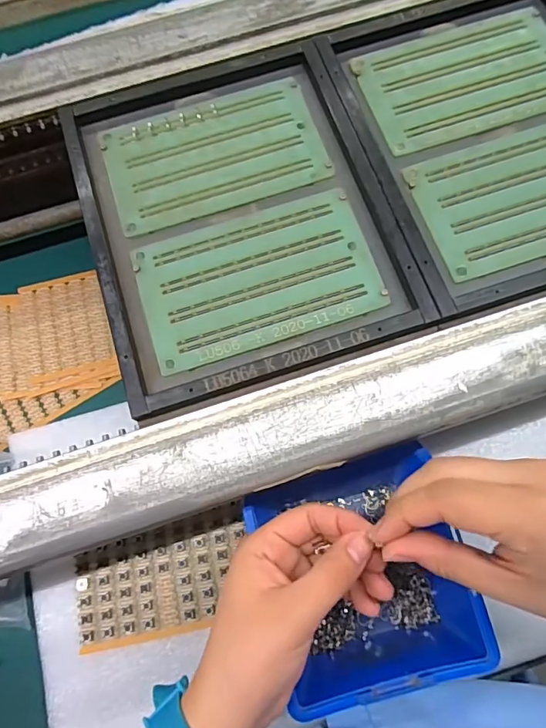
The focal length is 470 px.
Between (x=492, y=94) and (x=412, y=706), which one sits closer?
(x=412, y=706)

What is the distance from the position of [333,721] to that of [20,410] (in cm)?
31.0

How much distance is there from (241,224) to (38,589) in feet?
0.940

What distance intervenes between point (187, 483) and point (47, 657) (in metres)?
0.186

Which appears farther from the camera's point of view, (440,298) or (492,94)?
(492,94)

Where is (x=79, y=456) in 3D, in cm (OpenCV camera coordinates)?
(-10.5, 5.0, 25.5)

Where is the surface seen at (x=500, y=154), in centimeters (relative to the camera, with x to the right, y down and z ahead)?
(14.6, -13.5, 30.3)

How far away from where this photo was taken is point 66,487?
0.245 meters

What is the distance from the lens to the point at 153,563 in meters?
0.330

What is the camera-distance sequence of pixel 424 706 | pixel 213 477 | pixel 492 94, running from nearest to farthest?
pixel 213 477 → pixel 424 706 → pixel 492 94

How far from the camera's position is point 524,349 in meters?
0.257

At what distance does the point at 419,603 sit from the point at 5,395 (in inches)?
13.67

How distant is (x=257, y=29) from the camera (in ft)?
1.080

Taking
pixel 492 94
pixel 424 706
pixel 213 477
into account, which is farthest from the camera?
pixel 492 94

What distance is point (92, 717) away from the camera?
308 mm

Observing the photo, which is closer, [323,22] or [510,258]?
[510,258]

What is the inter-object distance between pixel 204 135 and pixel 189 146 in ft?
0.042

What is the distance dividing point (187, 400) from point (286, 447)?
6.0 cm

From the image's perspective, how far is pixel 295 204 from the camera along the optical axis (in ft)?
0.982

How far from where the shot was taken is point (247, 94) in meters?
0.323

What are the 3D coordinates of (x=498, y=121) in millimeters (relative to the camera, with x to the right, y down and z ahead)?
(147, -158, 307)

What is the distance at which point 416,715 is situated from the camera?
267mm

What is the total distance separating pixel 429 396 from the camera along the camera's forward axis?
9.95 inches
